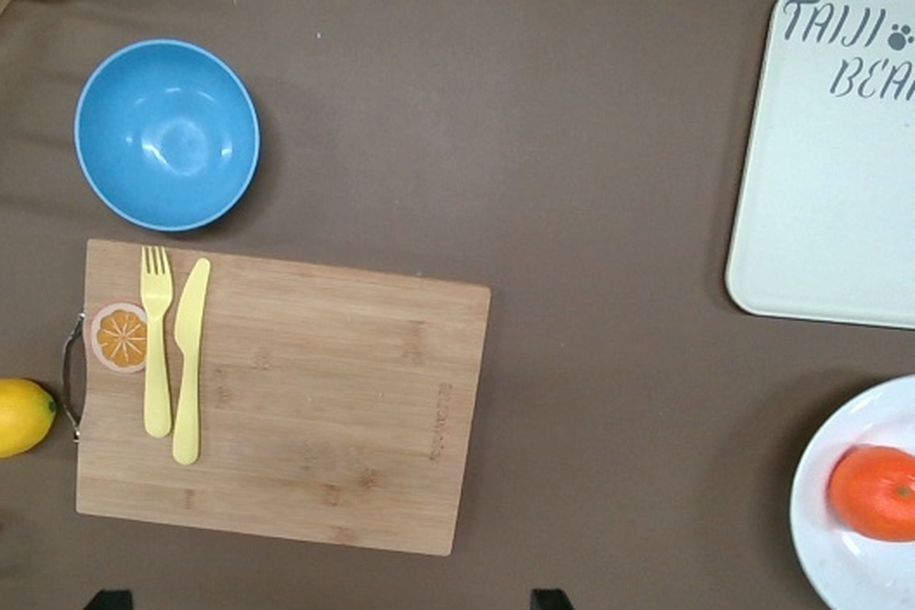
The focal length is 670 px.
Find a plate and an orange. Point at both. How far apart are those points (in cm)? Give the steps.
Plate: pixel (856, 572), depth: about 60.8 cm
Orange: pixel (879, 496), depth: about 54.4 cm
Difference across the image: about 8.8 cm
Depth difference = 60.8 - 54.4 = 6.4 cm
Straight-line distance = sqrt(difference across the image^2 + depth difference^2) = sqrt(8.8^2 + 6.4^2) = 10.9 cm
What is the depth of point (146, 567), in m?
0.607
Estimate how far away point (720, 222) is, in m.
0.557
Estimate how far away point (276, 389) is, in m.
0.567
